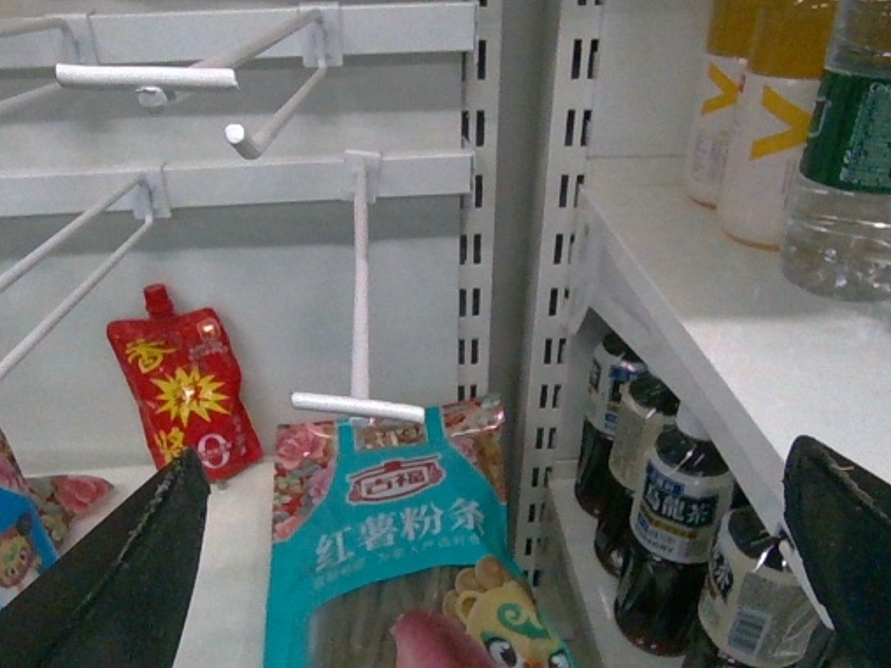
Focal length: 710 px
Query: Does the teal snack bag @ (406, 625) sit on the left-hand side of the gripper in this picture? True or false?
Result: True.
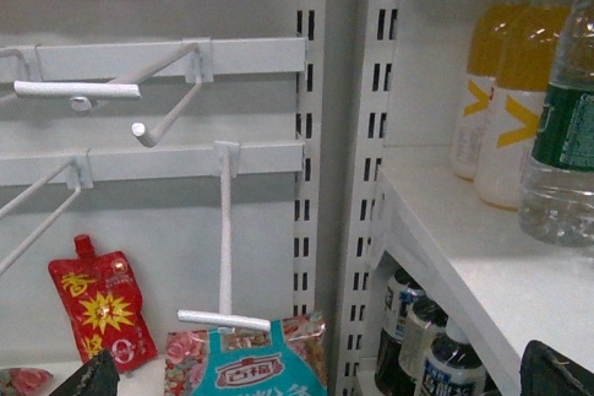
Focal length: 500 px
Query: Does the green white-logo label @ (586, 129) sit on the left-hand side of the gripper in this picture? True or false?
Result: False.
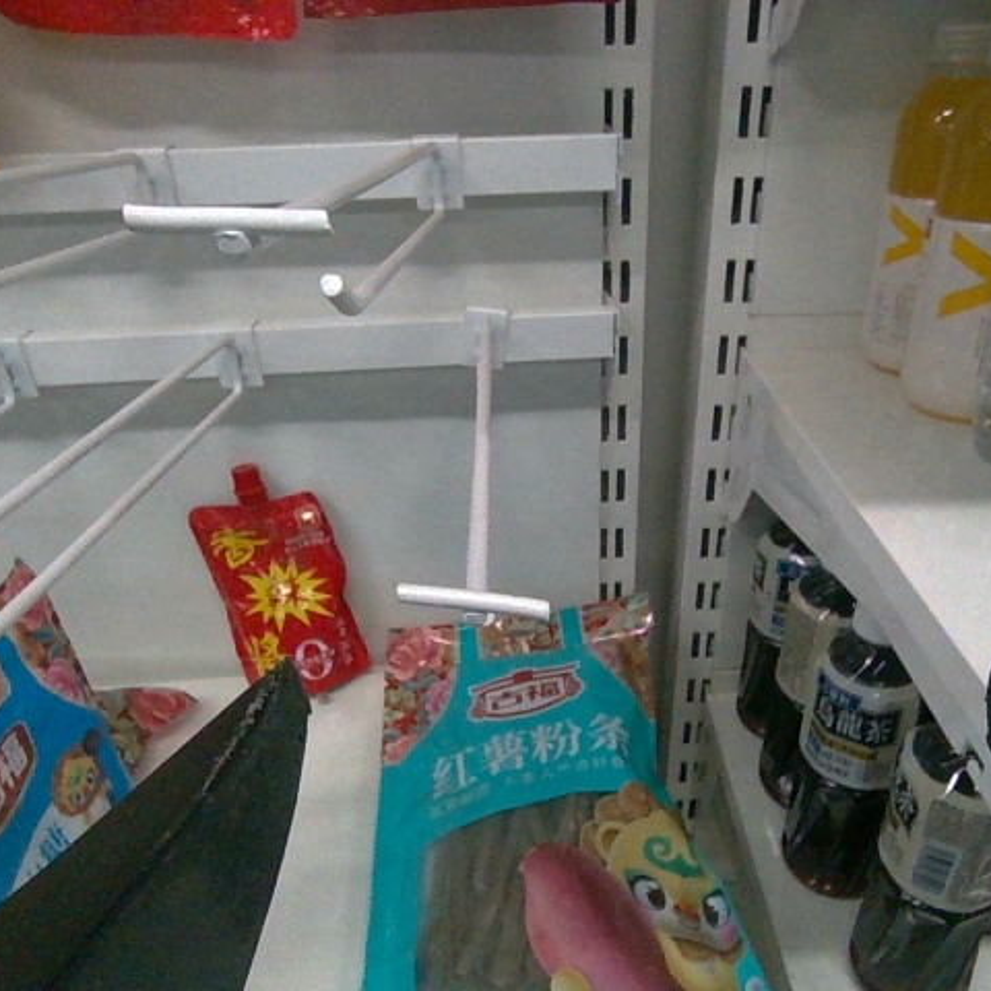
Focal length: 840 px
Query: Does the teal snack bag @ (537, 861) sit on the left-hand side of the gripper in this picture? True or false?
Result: True.
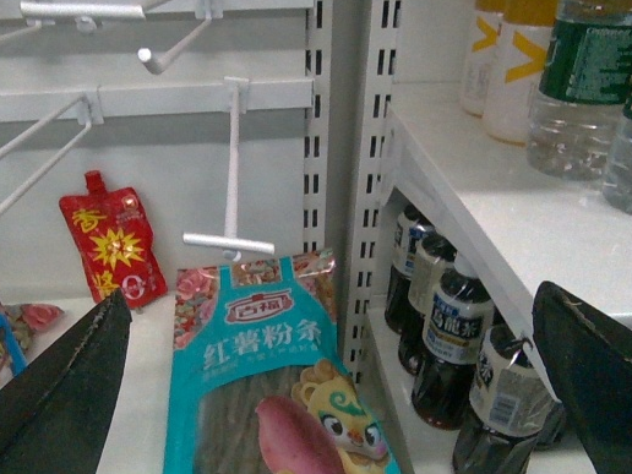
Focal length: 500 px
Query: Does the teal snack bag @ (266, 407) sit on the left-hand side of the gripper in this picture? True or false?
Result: True.
